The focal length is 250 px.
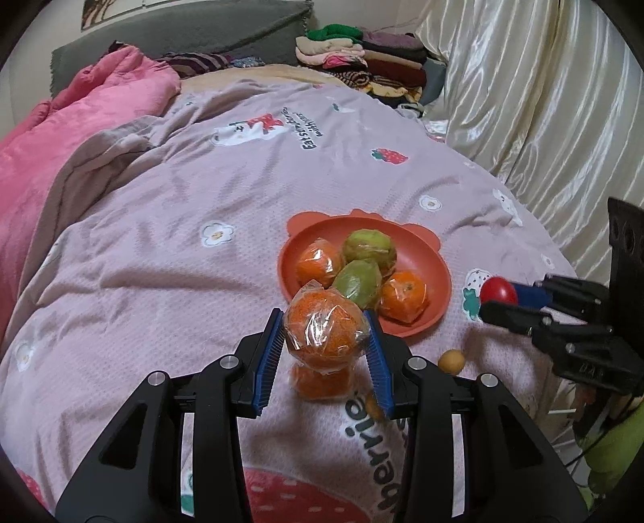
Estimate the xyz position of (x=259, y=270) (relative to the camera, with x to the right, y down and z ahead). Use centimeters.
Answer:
(-5.4, 1.2, 21.1)

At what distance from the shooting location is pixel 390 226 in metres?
0.26

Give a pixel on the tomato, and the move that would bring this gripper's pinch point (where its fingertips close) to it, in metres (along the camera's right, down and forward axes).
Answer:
[498, 291], offset (0.122, -0.012, 0.007)

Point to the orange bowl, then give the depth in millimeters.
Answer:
(419, 250), 242 millimeters

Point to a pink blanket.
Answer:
(73, 133)

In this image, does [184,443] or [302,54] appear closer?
[184,443]

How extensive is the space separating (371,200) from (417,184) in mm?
97

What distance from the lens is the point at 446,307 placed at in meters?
0.19

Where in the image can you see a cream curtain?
(543, 101)

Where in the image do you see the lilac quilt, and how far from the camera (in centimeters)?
(201, 282), 18.7 centimeters

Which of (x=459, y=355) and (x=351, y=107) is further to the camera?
(x=351, y=107)

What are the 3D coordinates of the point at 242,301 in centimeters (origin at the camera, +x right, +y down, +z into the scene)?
(-6.3, 3.5, 19.1)

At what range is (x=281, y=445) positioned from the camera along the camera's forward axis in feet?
0.41

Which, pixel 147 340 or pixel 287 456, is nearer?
pixel 287 456

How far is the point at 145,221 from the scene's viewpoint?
21.3cm

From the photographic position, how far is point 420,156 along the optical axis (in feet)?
1.42

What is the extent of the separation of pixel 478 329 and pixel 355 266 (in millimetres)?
145

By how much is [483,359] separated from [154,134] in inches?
23.37

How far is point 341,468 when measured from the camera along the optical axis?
12.1 cm

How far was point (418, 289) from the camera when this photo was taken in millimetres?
191

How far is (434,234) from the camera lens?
25.1 centimetres

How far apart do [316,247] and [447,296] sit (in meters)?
0.12
